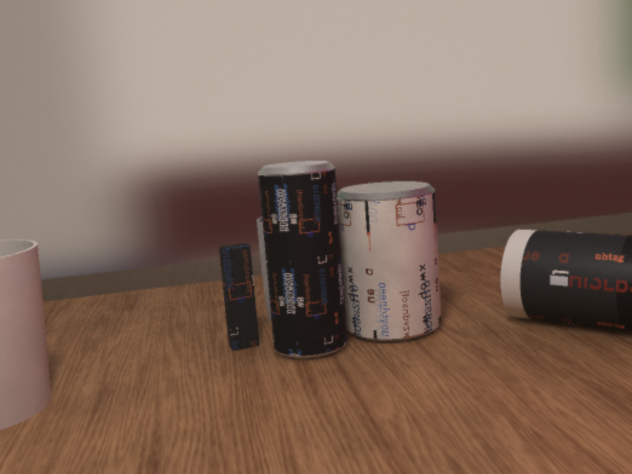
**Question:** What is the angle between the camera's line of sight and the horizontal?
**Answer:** 11°

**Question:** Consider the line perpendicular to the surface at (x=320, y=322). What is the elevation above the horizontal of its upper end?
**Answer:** 0°

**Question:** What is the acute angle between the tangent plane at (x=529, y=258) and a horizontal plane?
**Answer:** 54°

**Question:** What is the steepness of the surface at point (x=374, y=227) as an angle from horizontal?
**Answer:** 90°

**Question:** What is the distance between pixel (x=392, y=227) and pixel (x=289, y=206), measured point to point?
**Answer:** 7 centimetres

